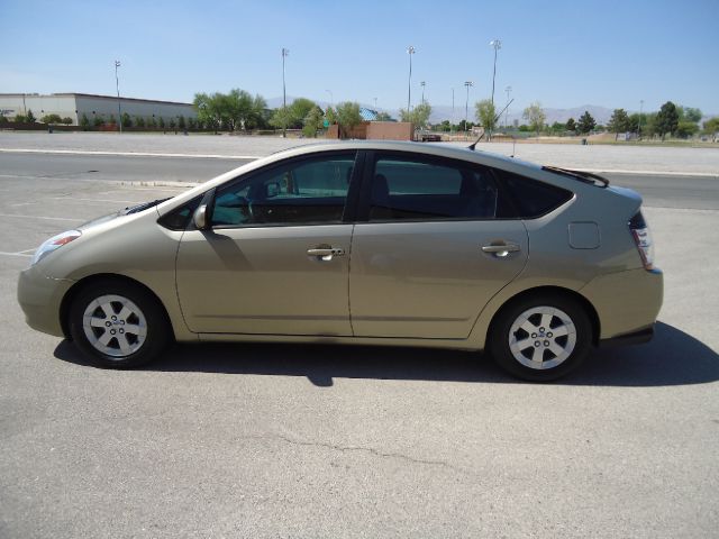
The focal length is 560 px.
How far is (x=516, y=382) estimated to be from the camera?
400 cm

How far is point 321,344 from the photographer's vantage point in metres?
4.31

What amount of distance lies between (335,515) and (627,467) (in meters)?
1.59

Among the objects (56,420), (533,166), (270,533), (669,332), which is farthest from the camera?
(669,332)

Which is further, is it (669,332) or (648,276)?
(669,332)

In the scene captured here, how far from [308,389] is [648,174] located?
24261 millimetres

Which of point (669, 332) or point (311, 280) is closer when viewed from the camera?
point (311, 280)

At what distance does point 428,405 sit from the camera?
365cm

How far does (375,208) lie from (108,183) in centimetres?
1493

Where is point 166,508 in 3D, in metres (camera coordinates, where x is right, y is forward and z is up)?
(-0.91, 2.63, -1.12)

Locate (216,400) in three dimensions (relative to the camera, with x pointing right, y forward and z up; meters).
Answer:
(-0.95, 3.70, -0.87)

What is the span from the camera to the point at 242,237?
388 cm

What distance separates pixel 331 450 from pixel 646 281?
2.44m

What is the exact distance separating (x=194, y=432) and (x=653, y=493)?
8.15 feet

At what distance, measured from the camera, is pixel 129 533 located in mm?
2459

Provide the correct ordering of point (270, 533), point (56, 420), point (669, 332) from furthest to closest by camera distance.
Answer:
1. point (669, 332)
2. point (56, 420)
3. point (270, 533)

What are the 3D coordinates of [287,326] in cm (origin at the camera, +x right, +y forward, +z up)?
(-52, 400, -41)

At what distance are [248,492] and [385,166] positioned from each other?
2.30m

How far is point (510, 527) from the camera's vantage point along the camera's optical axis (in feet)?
8.24

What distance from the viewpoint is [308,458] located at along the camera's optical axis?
3.04 meters

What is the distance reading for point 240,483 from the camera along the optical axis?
9.25 ft

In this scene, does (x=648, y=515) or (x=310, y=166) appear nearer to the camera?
(x=648, y=515)

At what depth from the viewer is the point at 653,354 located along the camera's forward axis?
14.9ft
